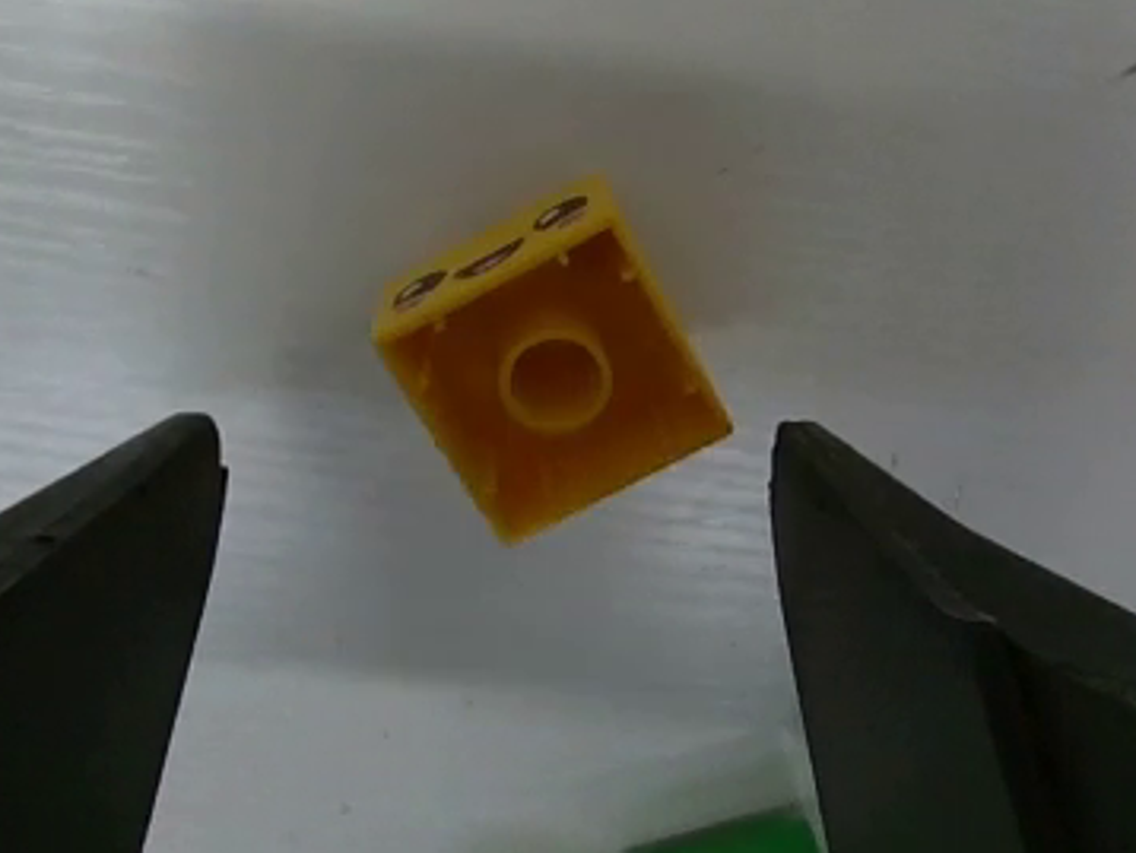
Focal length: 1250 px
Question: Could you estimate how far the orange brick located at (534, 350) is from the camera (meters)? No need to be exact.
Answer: 0.15 m.

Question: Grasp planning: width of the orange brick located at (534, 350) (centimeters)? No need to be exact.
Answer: 3 cm.

